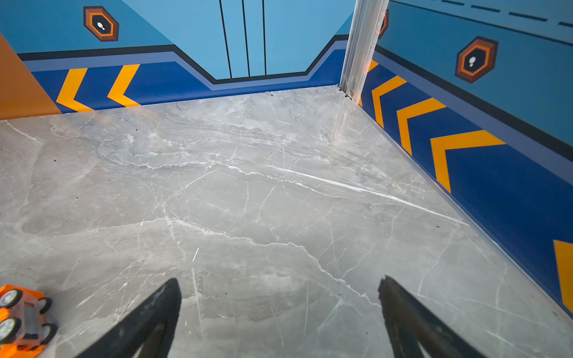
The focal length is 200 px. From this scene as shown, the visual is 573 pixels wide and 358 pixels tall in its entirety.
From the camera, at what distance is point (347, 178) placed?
0.831ft

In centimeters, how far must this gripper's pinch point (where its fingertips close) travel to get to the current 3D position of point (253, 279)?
8.9

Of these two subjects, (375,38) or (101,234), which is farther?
(375,38)

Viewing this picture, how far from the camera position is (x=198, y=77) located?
1.310 feet

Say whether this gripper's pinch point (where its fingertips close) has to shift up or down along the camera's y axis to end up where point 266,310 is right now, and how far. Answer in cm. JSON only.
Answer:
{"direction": "down", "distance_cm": 5.1}

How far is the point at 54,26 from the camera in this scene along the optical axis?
0.998ft

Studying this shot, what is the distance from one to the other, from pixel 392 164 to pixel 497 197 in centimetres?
12.4

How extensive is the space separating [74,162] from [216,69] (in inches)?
10.48

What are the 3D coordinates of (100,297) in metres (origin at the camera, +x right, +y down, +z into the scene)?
(-0.145, 0.095, 0.162)

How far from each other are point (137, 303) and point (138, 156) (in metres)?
0.183

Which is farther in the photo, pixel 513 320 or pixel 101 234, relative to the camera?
pixel 101 234

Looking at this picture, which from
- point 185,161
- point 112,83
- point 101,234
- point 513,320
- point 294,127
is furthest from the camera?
point 112,83

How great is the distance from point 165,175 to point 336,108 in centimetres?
29.5

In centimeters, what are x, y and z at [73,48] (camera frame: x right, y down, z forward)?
(-33.6, -19.0, 32.6)

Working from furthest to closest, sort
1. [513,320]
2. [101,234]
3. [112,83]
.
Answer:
[112,83], [101,234], [513,320]

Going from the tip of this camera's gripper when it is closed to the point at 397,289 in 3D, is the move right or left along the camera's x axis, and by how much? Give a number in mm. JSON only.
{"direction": "right", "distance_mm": 49}

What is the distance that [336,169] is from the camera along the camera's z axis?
26.4 cm

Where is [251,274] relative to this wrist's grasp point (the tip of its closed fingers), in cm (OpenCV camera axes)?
(-2.4, 3.2, 8.2)

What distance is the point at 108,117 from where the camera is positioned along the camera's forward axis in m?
0.338

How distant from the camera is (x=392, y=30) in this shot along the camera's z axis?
0.352 metres

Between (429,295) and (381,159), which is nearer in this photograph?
(429,295)

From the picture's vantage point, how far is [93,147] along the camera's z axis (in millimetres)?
286

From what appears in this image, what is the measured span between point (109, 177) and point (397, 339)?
314 mm

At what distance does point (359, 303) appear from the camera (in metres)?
0.162

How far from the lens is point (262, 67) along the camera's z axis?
41.6 centimetres

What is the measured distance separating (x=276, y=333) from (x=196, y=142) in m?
0.244

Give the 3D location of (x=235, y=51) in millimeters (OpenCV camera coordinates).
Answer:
(-85, -218, 386)
